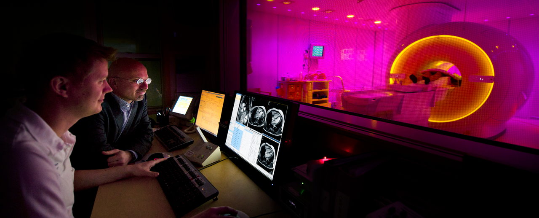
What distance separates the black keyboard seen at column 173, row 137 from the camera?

1.41 meters

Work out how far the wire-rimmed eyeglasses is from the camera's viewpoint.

1.36 meters

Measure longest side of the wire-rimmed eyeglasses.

0.19 meters

